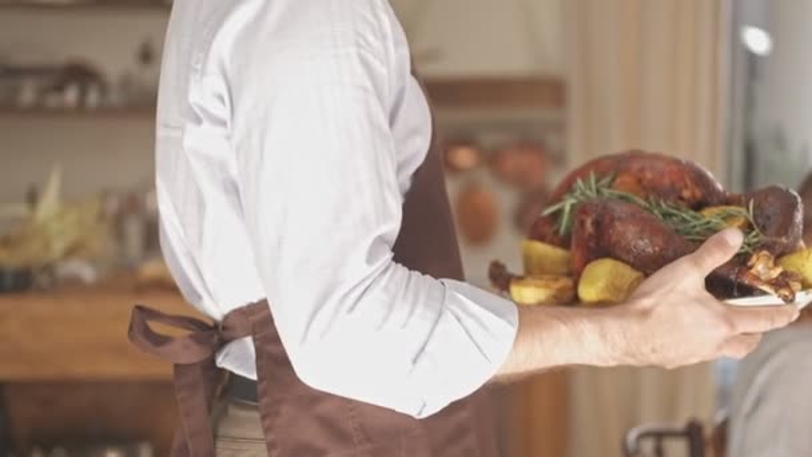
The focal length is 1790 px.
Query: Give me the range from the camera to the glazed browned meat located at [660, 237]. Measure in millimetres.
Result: Approx. 1833 millimetres.
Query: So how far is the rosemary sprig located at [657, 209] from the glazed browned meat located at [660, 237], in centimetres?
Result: Approx. 10.4 centimetres.
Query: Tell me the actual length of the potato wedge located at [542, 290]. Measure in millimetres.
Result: Approx. 68 millimetres.
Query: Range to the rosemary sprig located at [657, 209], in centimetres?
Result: Approx. 193.2 centimetres.
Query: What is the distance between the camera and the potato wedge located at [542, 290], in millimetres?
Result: Approx. 1898 millimetres.
